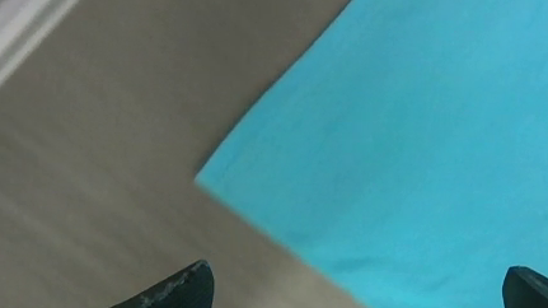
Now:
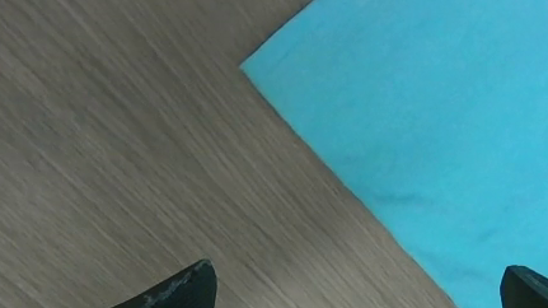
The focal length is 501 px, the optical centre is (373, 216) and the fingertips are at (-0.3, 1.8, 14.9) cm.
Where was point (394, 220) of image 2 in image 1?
[351, 282]
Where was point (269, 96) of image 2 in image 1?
[223, 199]
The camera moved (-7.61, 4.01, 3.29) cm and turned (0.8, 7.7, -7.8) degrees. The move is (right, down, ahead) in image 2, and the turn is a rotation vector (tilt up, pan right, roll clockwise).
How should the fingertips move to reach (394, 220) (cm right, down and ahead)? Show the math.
Same point in image 1: (351, 282)
Lens distortion: small
Without the rotation = (351, 282) rotated by (-0.8, -7.7, 7.8) degrees = (273, 282)
Shift in x = 273 − 394 = -121 px
Pixels from centre = 273 − 373 = -100 px
Depth = (focal length × move right − pixels from centre × move ahead) / shift = (501 × (-7.61) − (-100) × 3.29) / (-121) = (-3812.61 − (-329)) / (-121) = -3483.61 / (-121) = 28.8 cm
Right of the camera = (x − centre x) × depth / focal length = (394 − 373) × 28.8 / 501 = 1.2 cm
Down from the camera = (y − centre y) × depth / focal length = (220 − 216) × 28.8 / 501 = 0.2 cm
Offset = (right, down, depth) − fingertips = (1.2, 0.2, 28.8) − (-0.3, 1.8, 14.9) = (1.5, -1.6, 13.9) cm
Between the fingers? no
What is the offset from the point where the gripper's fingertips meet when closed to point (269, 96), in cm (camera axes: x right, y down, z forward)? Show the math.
Same point in image 1: (223, 199)
Lens distortion: small
Without the rotation = (223, 199) rotated by (-0.8, -7.7, 7.8) degrees = (150, 179)
Shift in x = 150 − 269 = -119 px
Pixels from centre = 150 − 373 = -223 px
Depth = (focal length × move right − pixels from centre × move ahead) / shift = (501 × (-7.61) − (-223) × 3.29) / (-119) = (-3812.61 − (-733.67)) / (-119) = -3078.94 / (-119) = 25.9 cm
Right of the camera = (x − centre x) × depth / focal length = (269 − 373) × 25.9 / 501 = -5.4 cm
Down from the camera = (y − centre y) × depth / focal length = (96 − 216) × 25.9 / 501 = -6.2 cm
Offset = (right, down, depth) − fingertips = (-5.4, -6.2, 25.9) − (-0.3, 1.8, 14.9) = (-5.1, -8.0, 11.0) cm
Between the fingers? no
